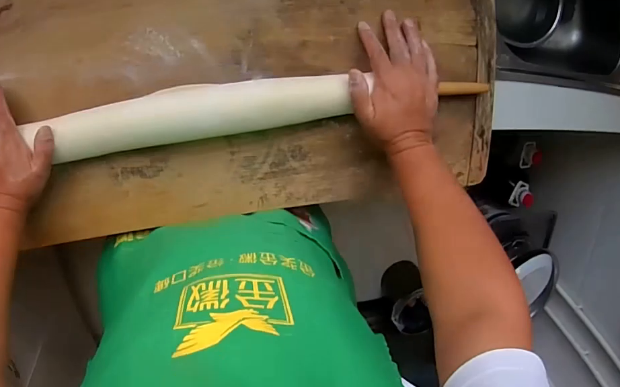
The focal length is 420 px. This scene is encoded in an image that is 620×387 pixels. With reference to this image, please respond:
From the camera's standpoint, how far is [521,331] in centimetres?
31.9

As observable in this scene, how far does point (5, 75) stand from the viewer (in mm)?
395

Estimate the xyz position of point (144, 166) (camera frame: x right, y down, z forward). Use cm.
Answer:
(-20.9, -3.8, 50.0)

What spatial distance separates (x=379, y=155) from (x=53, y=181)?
0.439 metres

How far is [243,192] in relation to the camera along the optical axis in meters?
0.548

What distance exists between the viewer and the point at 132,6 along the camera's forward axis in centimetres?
41.1

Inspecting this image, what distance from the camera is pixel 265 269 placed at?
36.1 centimetres

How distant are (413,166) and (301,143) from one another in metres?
0.151

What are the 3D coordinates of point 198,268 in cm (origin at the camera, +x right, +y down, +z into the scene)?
(-10.3, 6.9, 37.2)

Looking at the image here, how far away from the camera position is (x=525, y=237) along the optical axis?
1287mm

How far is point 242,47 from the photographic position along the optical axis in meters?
0.468

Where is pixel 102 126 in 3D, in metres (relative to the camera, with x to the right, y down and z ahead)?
(-0.228, -0.083, 0.423)

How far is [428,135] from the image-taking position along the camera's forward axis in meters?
0.504

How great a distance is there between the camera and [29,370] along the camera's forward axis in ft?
2.701
